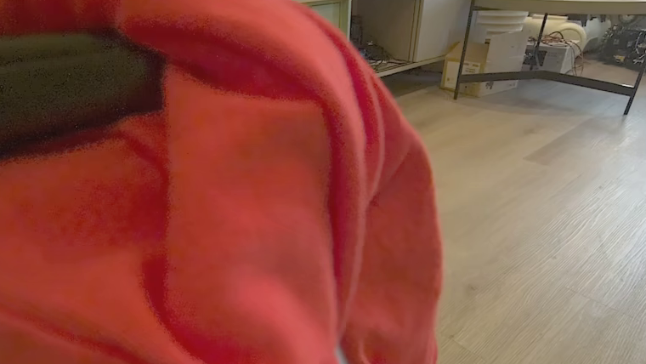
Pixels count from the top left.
Which is farther from the spot the photo was taken from, pixel <450, 76> or pixel <484, 209>?
pixel <450, 76>
Work out how far pixel <563, 230> is from pixel <450, 76>. (in m)
1.3
Along the viewing direction, how far away is pixel <624, 264>? (in m)
1.1
Please tell me the depth of pixel <643, 139> as seen from the camera. (in m)
1.8
